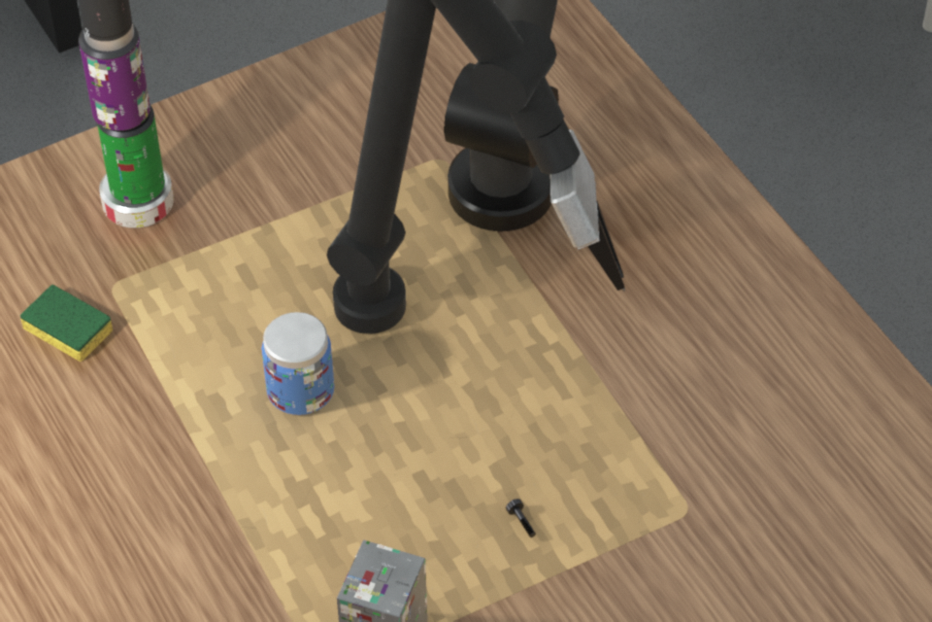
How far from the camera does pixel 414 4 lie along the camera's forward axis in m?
2.206

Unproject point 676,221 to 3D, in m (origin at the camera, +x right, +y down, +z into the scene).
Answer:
(0.249, -0.107, 2.735)

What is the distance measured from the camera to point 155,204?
2.712 metres

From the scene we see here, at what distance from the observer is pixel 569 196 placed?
7.444 ft

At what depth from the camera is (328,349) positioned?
98.94 inches

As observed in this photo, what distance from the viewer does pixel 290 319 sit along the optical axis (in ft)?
8.258

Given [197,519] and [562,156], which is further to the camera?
[197,519]

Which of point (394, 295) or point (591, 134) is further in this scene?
point (591, 134)

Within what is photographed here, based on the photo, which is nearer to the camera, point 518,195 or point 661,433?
point 661,433

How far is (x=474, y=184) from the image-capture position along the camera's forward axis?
2.724 m

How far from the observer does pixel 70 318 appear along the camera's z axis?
261.5cm

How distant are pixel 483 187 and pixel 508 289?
129 mm

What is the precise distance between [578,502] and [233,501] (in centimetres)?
37.2

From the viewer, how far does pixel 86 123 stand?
3.727m

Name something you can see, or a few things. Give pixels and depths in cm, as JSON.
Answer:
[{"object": "jar", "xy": [297, 363], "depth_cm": 248.4}, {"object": "sponge", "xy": [66, 323], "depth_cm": 261.0}]

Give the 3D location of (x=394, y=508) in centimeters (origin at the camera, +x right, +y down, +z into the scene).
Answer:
(-7.7, 21.2, 247.8)

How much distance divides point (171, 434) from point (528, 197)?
1.675 ft

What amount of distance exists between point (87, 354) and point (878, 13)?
70.12 inches
